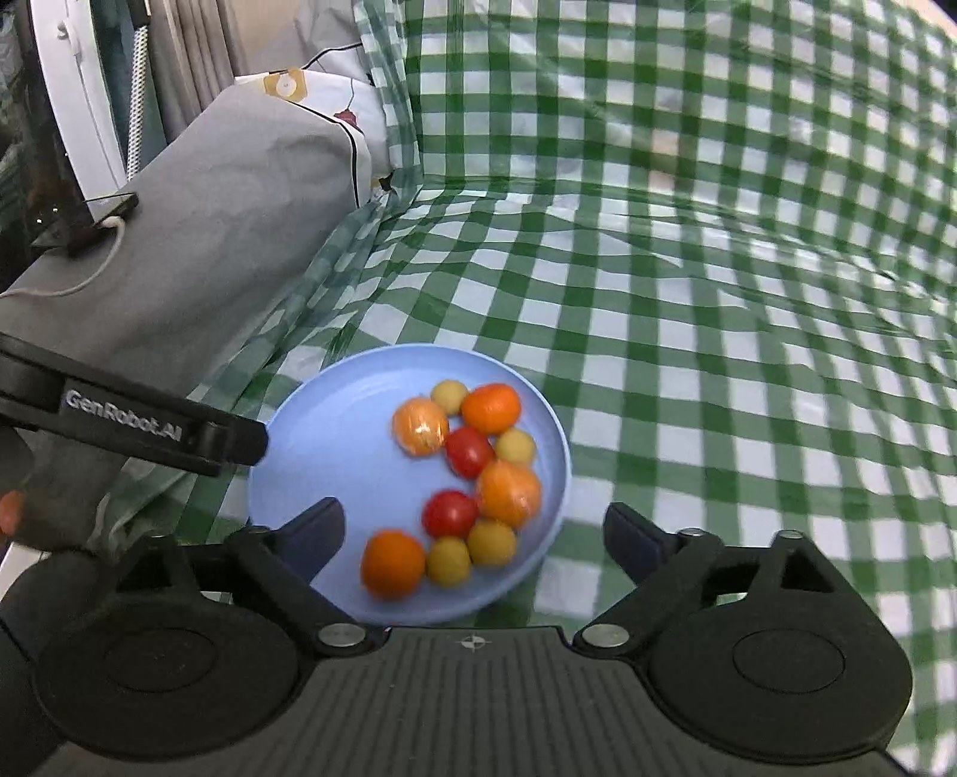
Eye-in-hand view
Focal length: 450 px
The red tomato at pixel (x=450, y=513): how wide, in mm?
31
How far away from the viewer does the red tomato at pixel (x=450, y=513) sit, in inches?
9.4
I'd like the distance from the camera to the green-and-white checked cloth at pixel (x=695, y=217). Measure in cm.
47.1
